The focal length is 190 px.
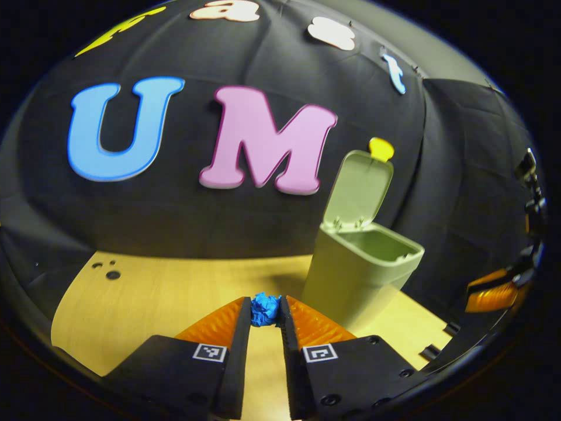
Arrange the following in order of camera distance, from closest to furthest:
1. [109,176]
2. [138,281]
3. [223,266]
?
[109,176] < [138,281] < [223,266]

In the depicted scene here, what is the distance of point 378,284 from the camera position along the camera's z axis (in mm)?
256

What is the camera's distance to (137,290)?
1.185 ft

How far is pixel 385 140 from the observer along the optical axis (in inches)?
23.07

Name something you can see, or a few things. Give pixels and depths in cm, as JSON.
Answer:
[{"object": "small blue crumpled paper", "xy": [265, 310], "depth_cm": 11.3}, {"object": "pale green bin", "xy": [357, 275], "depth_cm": 27.9}, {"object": "wooden desktop", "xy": [152, 298], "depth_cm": 35.8}]

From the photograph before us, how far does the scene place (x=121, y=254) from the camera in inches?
17.30

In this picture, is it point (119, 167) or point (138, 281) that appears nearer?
point (119, 167)

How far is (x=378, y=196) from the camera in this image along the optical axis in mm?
440

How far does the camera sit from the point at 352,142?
534 mm

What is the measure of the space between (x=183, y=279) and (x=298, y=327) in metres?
0.52

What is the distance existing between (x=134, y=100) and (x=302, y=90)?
0.43 metres

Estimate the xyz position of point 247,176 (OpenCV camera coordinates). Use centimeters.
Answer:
(-8.5, -10.1, 47.4)

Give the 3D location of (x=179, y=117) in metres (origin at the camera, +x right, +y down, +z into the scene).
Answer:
(-0.225, -0.247, 0.334)

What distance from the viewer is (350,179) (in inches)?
14.96

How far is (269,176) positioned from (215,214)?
19.2 cm

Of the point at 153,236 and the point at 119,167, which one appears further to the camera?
the point at 153,236

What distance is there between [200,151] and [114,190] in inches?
10.53

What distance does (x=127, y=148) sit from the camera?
0.31 m
